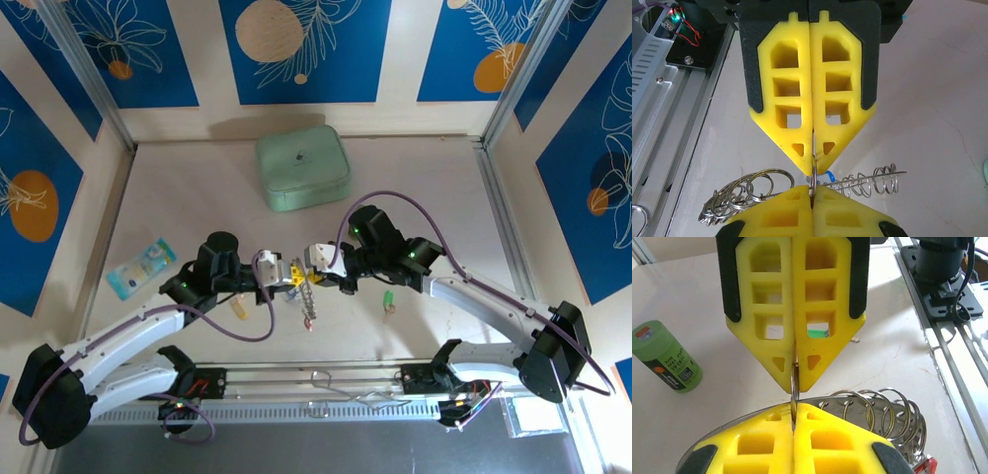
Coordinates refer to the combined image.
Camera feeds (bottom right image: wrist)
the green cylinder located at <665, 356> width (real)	4.8 centimeters
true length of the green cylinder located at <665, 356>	11.5 centimeters
